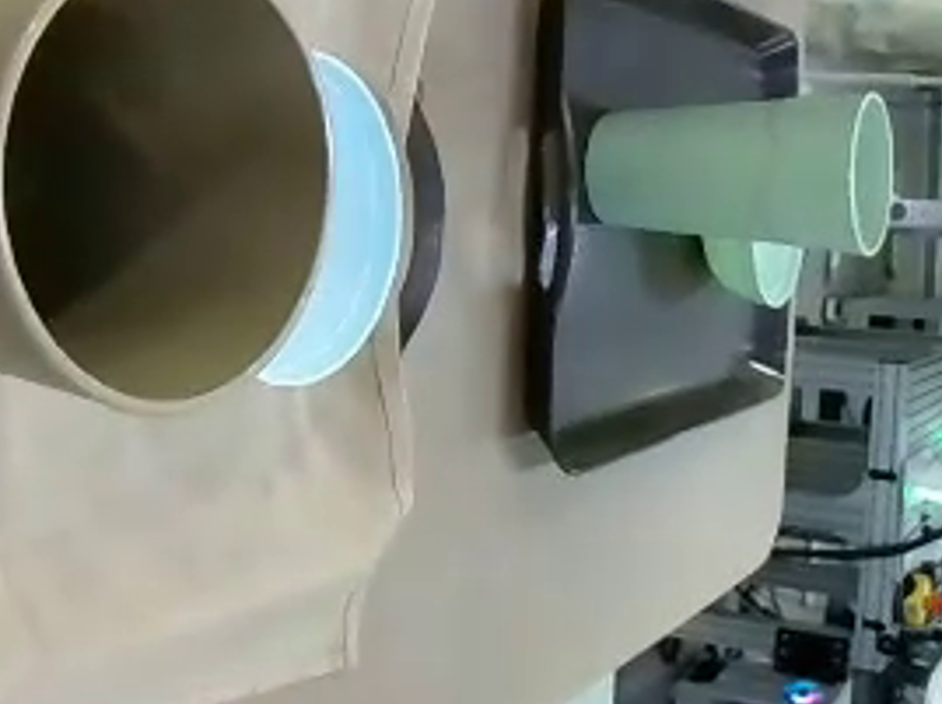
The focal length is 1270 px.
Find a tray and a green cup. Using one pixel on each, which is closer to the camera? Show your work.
Tray: pixel (649, 352), depth ~ 81.2 cm
Green cup: pixel (789, 173), depth ~ 64.3 cm
Compare the depths: 64.3 < 81.2
Closer: green cup
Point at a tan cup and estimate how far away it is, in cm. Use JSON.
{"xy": [50, 176], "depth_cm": 29.8}
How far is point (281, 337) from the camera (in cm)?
24.9
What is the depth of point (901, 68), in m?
2.816
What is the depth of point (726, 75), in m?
0.905
